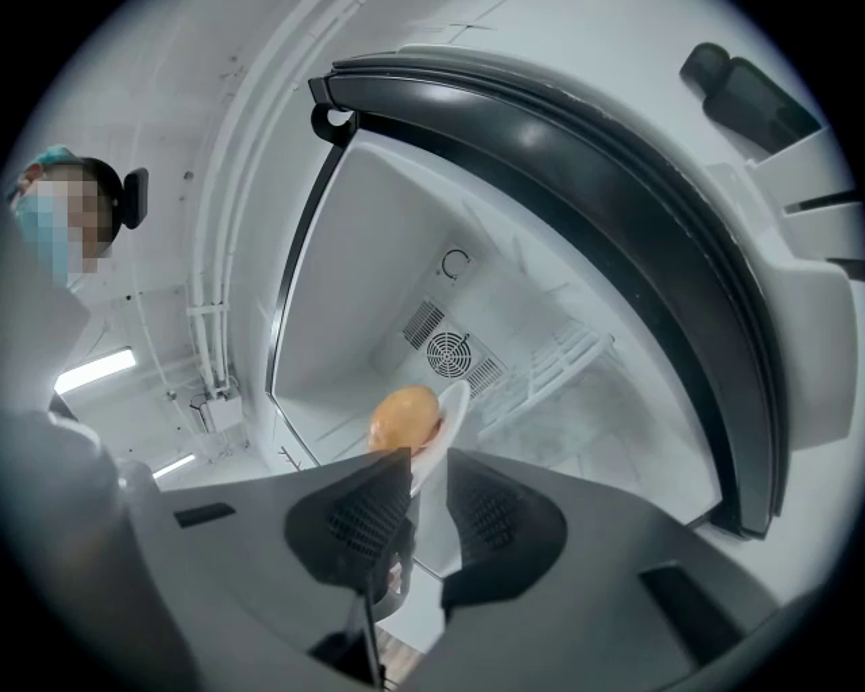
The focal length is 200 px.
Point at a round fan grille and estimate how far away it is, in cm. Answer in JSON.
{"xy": [449, 354], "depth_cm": 35.3}
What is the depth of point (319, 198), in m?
0.142
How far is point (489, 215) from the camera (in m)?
0.107
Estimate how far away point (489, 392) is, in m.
0.337
